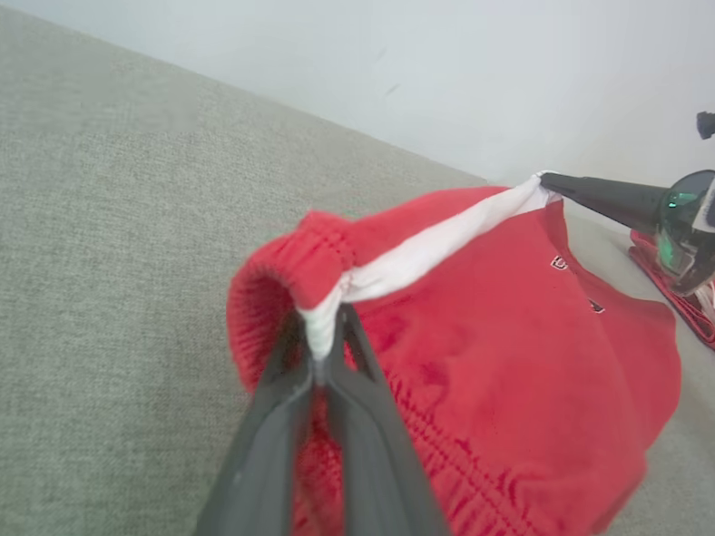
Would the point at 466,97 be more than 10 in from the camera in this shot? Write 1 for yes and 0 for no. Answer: 1
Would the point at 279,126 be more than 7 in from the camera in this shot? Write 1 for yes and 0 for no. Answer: 1
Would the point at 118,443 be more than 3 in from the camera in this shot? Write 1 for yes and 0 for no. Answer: 1
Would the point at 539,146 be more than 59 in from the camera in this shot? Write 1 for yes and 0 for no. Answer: 0
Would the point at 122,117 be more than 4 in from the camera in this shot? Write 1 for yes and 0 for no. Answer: 1
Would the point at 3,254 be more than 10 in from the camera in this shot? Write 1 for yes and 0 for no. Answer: 0
